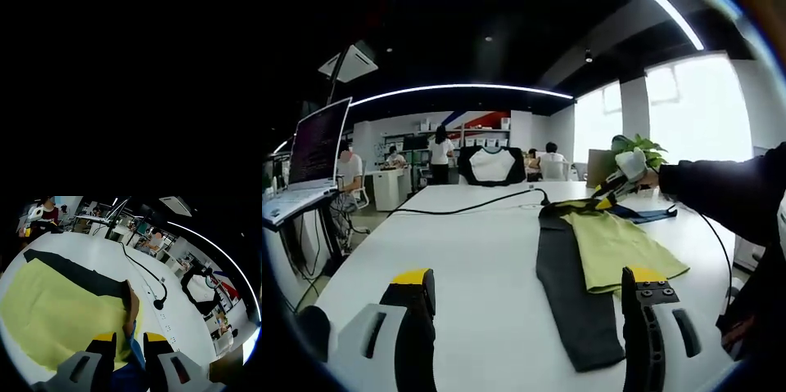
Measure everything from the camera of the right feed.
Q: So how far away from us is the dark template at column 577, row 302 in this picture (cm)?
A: Roughly 17 cm
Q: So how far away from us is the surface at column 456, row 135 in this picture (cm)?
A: Roughly 461 cm
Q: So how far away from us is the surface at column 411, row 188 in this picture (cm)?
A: Roughly 327 cm
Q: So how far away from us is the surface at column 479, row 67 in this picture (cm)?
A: Roughly 275 cm
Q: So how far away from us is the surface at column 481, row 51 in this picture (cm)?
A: Roughly 217 cm
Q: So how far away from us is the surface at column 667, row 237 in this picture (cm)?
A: Roughly 32 cm
